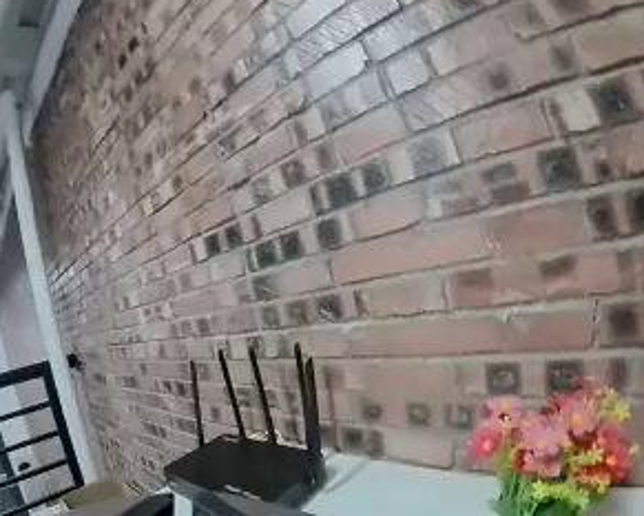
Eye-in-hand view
Prompt: When you look at this picture and think about how far things are from the camera, which would you say is nearer, the spot at pixel (x=463, y=313) or the spot at pixel (x=102, y=362)?
Response: spot at pixel (x=463, y=313)

Prompt: Find the depth of the spot at pixel (x=377, y=49). Give it in cm.
Response: 49.1

Prompt: How far away from the viewer does the spot at pixel (x=27, y=171) sit? Give it in cm.
Response: 120.6

Prompt: Depth of the spot at pixel (x=129, y=444) from the viewer? Give it in cm.
Response: 107.9

